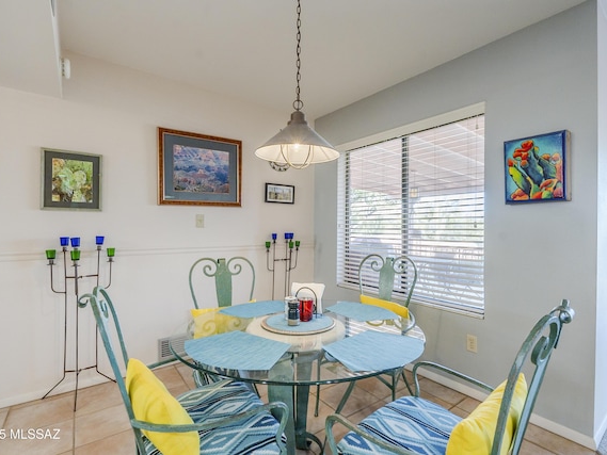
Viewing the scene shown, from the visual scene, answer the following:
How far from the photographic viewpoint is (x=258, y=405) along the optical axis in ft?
4.64

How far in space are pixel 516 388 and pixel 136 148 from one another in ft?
9.29

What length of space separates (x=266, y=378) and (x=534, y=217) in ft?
6.09

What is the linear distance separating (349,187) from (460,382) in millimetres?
2005

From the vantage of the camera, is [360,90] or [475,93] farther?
[360,90]

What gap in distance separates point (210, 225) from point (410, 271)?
6.00 feet

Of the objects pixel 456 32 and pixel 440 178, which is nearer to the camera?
pixel 456 32

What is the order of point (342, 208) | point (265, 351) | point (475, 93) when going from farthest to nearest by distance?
point (342, 208) > point (475, 93) > point (265, 351)

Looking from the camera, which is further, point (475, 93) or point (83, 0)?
point (475, 93)

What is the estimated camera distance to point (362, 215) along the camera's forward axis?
326 centimetres

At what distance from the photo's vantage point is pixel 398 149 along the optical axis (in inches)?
114

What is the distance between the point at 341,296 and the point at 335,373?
2.18 meters

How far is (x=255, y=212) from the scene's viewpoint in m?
3.28

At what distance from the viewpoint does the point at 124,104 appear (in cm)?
259

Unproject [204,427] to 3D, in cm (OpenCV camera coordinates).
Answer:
(-29, 58, 95)

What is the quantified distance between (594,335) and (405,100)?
6.80 feet

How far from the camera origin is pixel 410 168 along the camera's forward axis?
2.80m

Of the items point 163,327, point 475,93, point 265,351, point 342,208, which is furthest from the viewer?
point 342,208

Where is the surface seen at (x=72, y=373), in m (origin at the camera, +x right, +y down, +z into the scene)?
(-1.70, 1.07, 2.41)

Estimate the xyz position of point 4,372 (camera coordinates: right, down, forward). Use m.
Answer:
(-1.99, 0.97, 2.19)

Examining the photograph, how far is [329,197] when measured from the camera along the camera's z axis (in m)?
3.54

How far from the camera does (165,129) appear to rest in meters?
2.73

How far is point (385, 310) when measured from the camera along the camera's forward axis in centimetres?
198
